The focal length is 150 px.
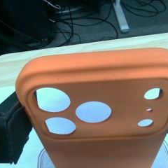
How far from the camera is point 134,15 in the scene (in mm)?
1389

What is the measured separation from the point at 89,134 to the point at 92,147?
1.3 cm

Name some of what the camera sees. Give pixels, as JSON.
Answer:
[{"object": "orange silicone phone case", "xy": [104, 101]}]

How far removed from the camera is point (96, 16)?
1443 millimetres

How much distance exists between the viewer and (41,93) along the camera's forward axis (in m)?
0.237

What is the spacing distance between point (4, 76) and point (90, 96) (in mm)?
276

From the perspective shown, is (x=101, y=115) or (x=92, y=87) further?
(x=101, y=115)

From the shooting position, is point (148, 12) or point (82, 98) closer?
point (82, 98)

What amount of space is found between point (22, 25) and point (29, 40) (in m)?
0.132

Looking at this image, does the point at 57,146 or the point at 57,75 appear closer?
the point at 57,75

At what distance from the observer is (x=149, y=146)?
8.9 centimetres

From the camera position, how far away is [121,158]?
0.097 m

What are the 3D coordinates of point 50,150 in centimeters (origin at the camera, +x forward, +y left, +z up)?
(9.3, 2.1, -4.1)

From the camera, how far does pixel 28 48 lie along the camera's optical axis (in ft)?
3.921

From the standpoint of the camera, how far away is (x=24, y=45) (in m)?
1.176

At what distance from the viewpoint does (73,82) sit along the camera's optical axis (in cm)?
6.0

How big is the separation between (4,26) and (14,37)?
0.098 metres

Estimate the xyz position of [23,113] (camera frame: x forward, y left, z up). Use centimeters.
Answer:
(7.5, 3.0, -1.4)
